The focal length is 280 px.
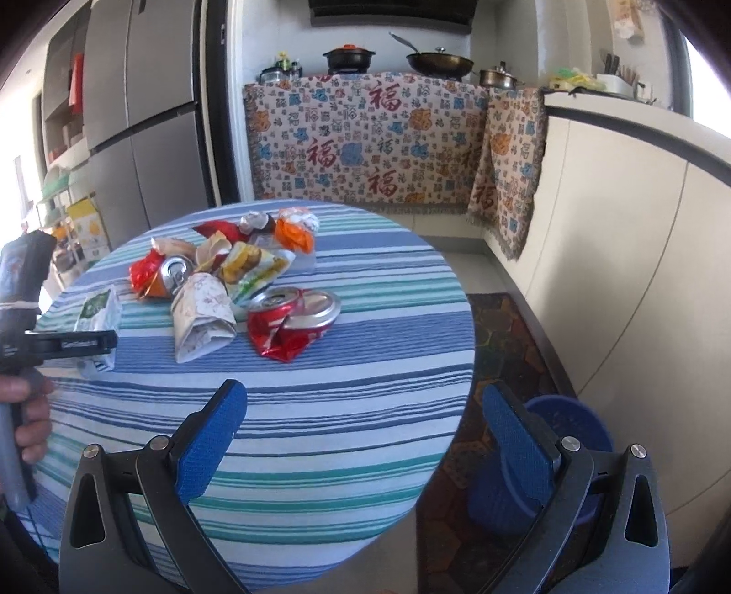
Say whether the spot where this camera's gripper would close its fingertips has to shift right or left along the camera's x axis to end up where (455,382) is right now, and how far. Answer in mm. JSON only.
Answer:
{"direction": "right", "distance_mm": 76}

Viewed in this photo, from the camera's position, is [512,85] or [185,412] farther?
[512,85]

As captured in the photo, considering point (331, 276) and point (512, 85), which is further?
point (512, 85)

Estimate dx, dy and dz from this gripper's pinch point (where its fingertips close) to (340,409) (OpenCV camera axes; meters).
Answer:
(-0.018, 0.042, 0.071)

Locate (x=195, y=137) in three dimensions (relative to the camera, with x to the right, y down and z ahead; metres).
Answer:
(-0.692, -0.690, 0.868)

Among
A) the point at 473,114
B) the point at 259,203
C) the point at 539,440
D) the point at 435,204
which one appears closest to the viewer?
the point at 539,440

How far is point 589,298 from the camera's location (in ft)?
1.745

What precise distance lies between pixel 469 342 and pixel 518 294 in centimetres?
85.5

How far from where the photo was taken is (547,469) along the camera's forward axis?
0.058 m

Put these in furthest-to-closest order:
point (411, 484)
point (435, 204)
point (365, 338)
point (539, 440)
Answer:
point (435, 204), point (365, 338), point (411, 484), point (539, 440)

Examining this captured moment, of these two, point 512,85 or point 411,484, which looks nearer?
point 411,484

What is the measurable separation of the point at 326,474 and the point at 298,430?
0.039 m

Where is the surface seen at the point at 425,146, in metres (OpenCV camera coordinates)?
(0.242, -0.613, 0.961)

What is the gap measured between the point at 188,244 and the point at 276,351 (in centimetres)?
23.7

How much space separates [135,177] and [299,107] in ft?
2.874

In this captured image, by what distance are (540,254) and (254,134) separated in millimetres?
1140

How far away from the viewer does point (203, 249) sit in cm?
31.7

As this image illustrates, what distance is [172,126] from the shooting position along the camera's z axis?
81.9 centimetres

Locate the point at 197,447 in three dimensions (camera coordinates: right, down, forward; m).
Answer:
(-0.052, 0.045, 0.069)

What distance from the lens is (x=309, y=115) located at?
2.926ft

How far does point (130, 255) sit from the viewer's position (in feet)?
1.351

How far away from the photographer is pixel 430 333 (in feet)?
0.871

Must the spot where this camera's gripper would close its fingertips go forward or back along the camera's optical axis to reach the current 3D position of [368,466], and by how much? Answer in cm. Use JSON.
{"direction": "forward", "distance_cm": 3.6}

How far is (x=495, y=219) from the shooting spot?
3.397ft

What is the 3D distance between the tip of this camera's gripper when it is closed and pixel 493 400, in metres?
0.059

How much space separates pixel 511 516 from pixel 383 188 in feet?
3.703

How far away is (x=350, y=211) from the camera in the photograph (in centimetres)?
51.7
